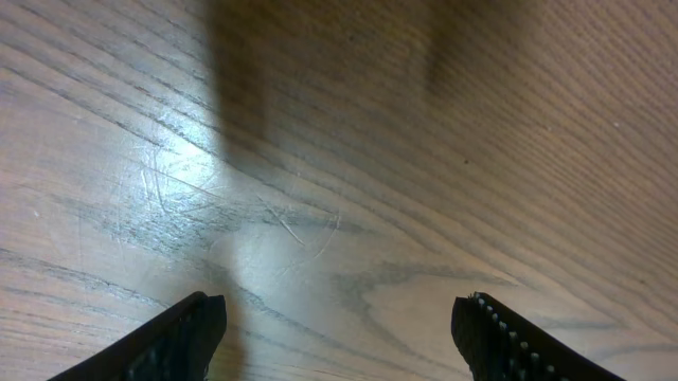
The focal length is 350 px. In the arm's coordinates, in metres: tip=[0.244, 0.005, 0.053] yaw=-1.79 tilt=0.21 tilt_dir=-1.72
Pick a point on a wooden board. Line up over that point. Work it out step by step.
Wooden board: at (337, 160)
Going straight down, the gripper lands at: (308, 205)
Offset right in the image ≈ 0.013 m
Offset up in the image ≈ 0.020 m
Image right, in the arm's axes = (cos(yaw), sin(yaw)) = (cos(-1.79), sin(-1.79)) = (-0.217, -0.976)
Image up, in the arm's axes = (-sin(yaw), cos(yaw)) = (0.976, -0.217)
Move = offset right × image right + offset up × image up = 0.013 × (-0.217, -0.976) + 0.020 × (0.976, -0.217) = (0.017, -0.017) m
Goal = tip + move = (0.244, 0.005) + (0.017, -0.017) = (0.261, -0.012) m
Length of the move = √(0.017² + (-0.017)²) = 0.024 m
Already lined up (within 0.02 m)? 0.024 ≥ 0.02, so no
